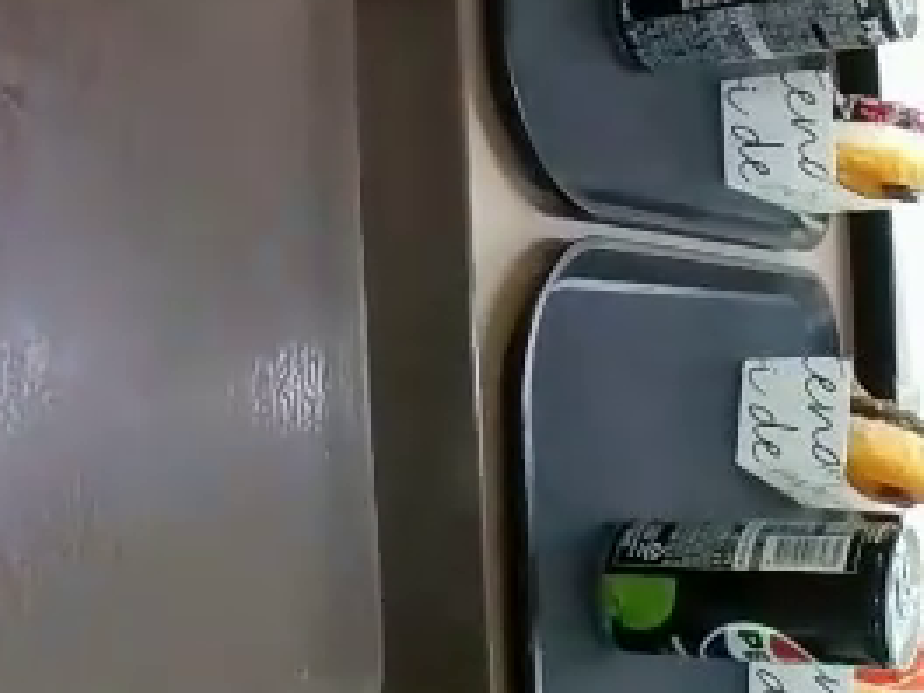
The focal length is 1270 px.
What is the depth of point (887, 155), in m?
0.566
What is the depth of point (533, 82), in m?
0.428
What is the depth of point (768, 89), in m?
0.550
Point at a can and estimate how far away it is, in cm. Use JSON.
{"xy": [827, 586], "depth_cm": 43.2}
